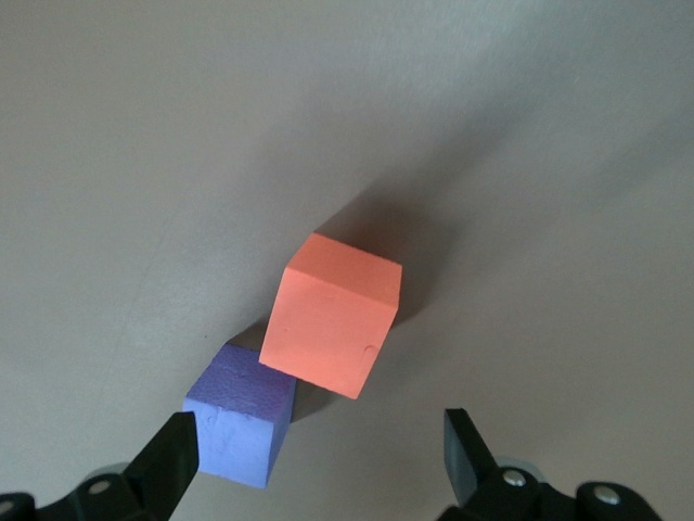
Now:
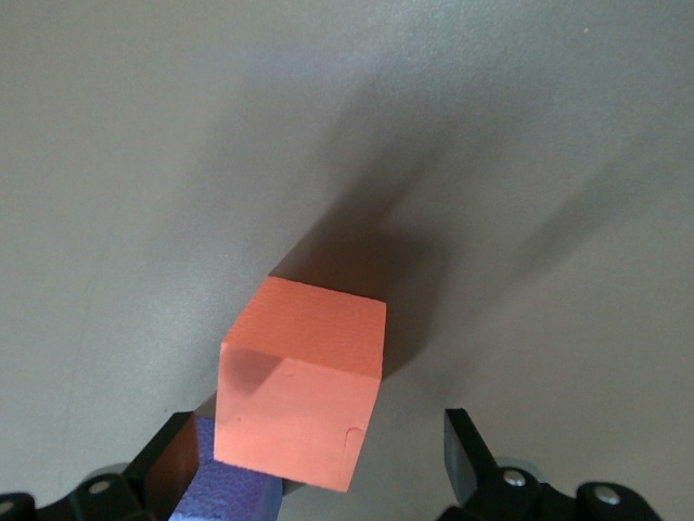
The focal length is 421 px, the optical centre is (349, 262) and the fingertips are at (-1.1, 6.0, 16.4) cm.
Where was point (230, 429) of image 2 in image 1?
[276, 337]
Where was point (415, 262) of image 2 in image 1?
[429, 236]
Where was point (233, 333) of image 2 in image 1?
[292, 263]
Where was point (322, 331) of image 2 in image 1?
[355, 274]
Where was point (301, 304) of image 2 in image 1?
[339, 254]
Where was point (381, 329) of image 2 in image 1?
[398, 280]
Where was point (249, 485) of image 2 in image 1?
[274, 397]
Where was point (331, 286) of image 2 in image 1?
[361, 247]
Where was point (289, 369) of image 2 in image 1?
[331, 293]
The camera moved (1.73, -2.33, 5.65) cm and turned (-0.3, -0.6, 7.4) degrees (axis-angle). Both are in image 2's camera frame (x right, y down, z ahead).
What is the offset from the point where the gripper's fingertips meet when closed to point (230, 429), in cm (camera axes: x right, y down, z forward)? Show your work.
Match in image 1: (276, 337)
Lens distortion: small
Without the rotation = (276, 337) rotated by (0.3, 0.6, -7.4) degrees = (291, 343)
Shift in y = 343 − 429 = -86 px
Pixels from centre = 343 − 262 = 81 px
Depth = (focal length × move down − pixels from centre × move ahead) / shift = (421 × (-2.33) − 81 × 5.65) / (-86) = (-980.93 − 457.65) / (-86) = -1438.58 / (-86) = 16.7 cm
Right of the camera = (x − centre x) × depth / focal length = (230 − 349) × 16.7 / 421 = -4.7 cm
Down from the camera = (y − centre y) × depth / focal length = (429 − 262) × 16.7 / 421 = 6.6 cm
Offset = (right, down, depth) − fingertips = (-4.7, 6.6, 16.7) − (-1.1, 6.0, 16.4) = (-3.6, 0.6, 0.3) cm
Would closing now pinch that exact spot? maybe
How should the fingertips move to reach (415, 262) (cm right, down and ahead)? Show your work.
Match in image 1: (429, 236)
Lens distortion: small
Without the rotation = (429, 236) rotated by (0.3, 0.6, -7.4) degrees = (429, 223)
Shift in y = 223 − 262 = -39 px
Pixels from centre = 223 − 262 = -39 px
Depth = (focal length × move down − pixels from centre × move ahead) / shift = (421 × (-2.33) − (-39) × 5.65) / (-39) = (-980.93 − (-220.35)) / (-39) = -760.58 / (-39) = 19.5 cm
Right of the camera = (x − centre x) × depth / focal length = (415 − 349) × 19.5 / 421 = 3.1 cm
Down from the camera = (y − centre y) × depth / focal length = (262 − 262) × 19.5 / 421 = 0.0 cm
Offset = (right, down, depth) − fingertips = (3.1, 0.0, 19.5) − (-1.1, 6.0, 16.4) = (4.2, -6.0, 3.1) cm
Would closing now pinch that exact spot? no
